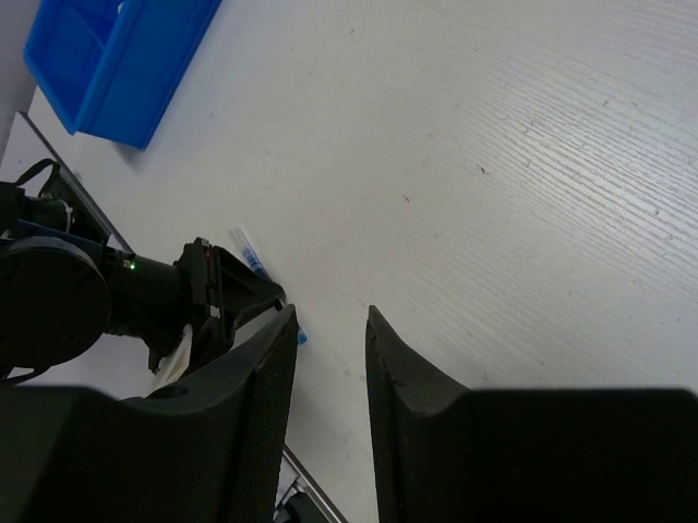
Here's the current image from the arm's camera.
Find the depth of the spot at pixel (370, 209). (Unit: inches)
14.0 in

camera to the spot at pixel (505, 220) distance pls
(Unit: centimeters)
29.7 cm

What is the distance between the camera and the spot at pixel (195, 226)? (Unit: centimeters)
47.6 cm

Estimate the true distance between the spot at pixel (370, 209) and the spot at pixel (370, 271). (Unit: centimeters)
5.2 cm

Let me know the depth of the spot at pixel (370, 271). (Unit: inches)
13.9 in

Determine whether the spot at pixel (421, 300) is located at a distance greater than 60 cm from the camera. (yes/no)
no

